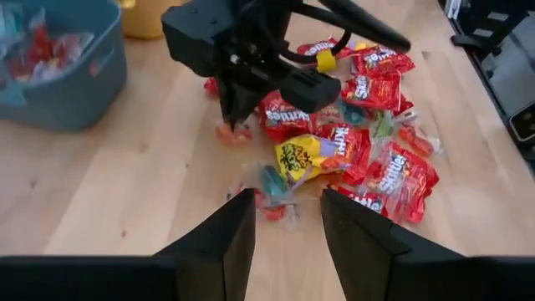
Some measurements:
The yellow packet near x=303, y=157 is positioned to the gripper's right.
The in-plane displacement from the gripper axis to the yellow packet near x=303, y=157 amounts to 23 mm right and 42 mm down.
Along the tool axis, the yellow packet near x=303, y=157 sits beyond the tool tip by 158 mm.
